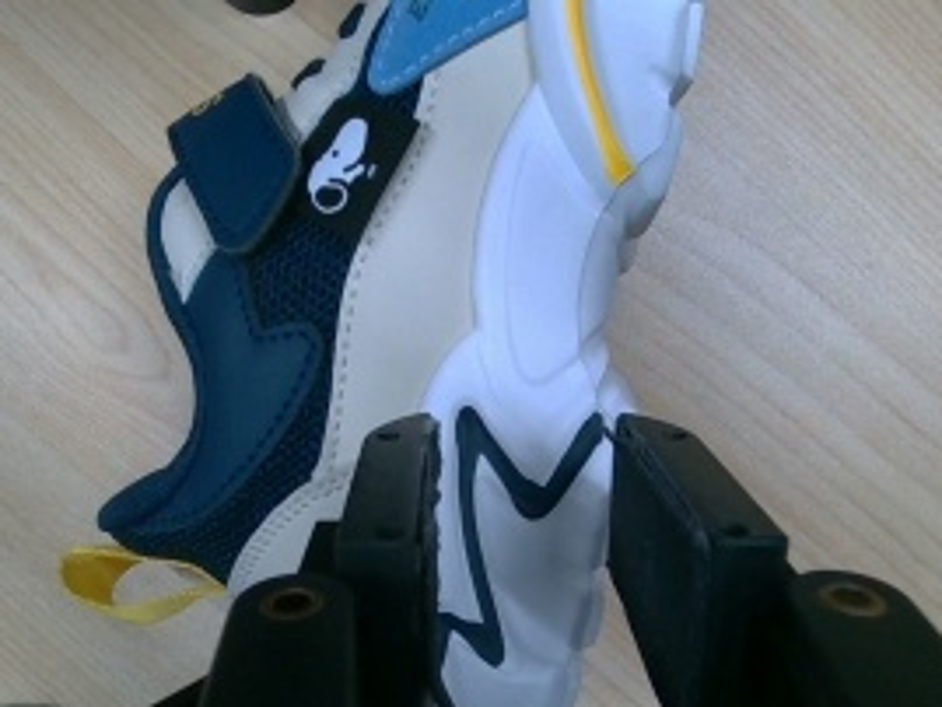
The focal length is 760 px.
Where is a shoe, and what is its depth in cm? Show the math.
Location: (397, 218)
Edge pixels: (168, 315), (627, 394)
Size in pixels = √((627 − 168)² + (394 − 315)²) = 466 px
True size ≈ 8.4 cm
Depth = focal length × true size / size in pixels = 760 × 8.4 / 466 = 13.7 cm
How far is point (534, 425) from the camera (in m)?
0.126
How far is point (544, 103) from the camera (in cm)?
12.1
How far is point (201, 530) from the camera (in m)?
0.142
